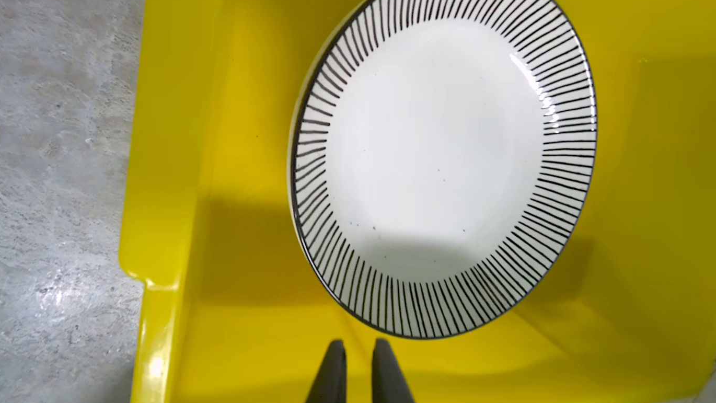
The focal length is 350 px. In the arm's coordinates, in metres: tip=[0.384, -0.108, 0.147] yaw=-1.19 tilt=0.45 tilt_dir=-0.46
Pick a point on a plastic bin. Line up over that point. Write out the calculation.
Plastic bin: pixel (167, 137)
Where the gripper would land: (296, 242)
Offset right in the image ≈ -0.045 m
Offset up in the image ≈ 0.054 m
Image right, in the arm's axes = (cos(yaw), sin(yaw)) = (cos(-1.19), sin(-1.19)) = (0.372, -0.928)
Image up, in the arm's axes = (-sin(yaw), cos(yaw)) = (0.928, 0.372)
Move = offset right · image right + offset up · image up = -0.045 · (0.372, -0.928) + 0.054 · (0.928, 0.372) = (0.033, 0.062) m
Goal = tip + move = (0.384, -0.108) + (0.033, 0.062) = (0.417, -0.046) m
Length of the move = √(0.033² + 0.062²) = 0.070 m
Lined up before the move (within 0.02 m)? 0.070 ≥ 0.02, so no
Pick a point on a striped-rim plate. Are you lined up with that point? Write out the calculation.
Striped-rim plate: pixel (444, 148)
Where the gripper would land: (296, 242)
Offset right in the image ≈ 0.103 m
Offset up in the image ≈ 0.032 m
Image right, in the arm's axes = (cos(yaw), sin(yaw)) = (cos(-1.19), sin(-1.19)) = (0.372, -0.928)
Image up, in the arm's axes = (-sin(yaw), cos(yaw)) = (0.928, 0.372)
Move = offset right · image right + offset up · image up = 0.103 · (0.372, -0.928) + 0.032 · (0.928, 0.372) = (0.068, -0.084) m
Goal = tip + move = (0.384, -0.108) + (0.068, -0.084) = (0.452, -0.192) m
Length of the move = √(0.068² + (-0.084)²) = 0.108 m
Lined up (within 0.02 m)? 0.108 ≥ 0.02, so no
